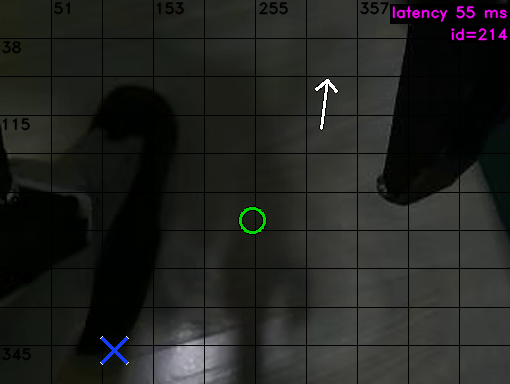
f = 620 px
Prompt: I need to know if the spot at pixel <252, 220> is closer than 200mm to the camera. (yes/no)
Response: No

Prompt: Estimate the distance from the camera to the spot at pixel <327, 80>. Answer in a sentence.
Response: The spot at pixel <327, 80> sits 580mm from the camera.

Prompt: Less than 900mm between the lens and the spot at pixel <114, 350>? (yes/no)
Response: Yes

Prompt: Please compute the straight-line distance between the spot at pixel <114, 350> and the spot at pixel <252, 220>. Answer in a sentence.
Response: distance from the spot at pixel <114, 350> to the spot at pixel <252, 220> is roughly 163mm

